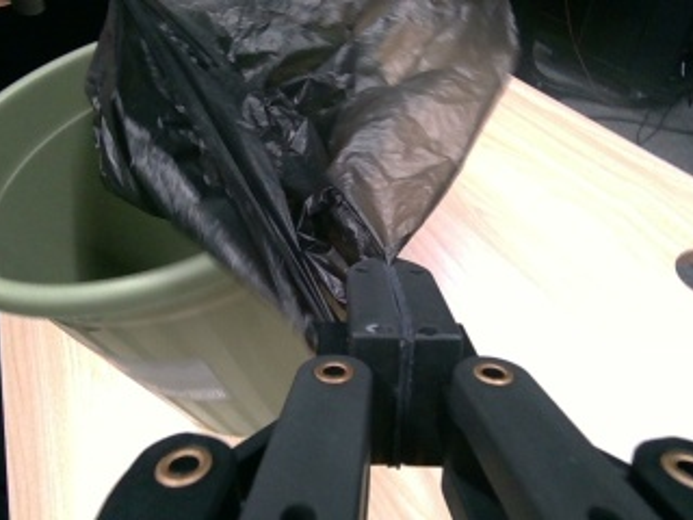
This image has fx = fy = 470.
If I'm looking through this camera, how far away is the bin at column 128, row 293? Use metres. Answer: Estimated at 0.158 metres.
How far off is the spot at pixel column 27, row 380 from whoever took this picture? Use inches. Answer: Somewhere near 14.2 inches.
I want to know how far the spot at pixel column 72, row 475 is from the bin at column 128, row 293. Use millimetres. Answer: About 231 millimetres.
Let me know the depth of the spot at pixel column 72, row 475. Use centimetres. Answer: It's about 31.0 centimetres away.
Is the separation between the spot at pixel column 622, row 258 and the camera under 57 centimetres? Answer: Yes.
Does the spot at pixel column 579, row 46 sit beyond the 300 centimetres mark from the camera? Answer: No.
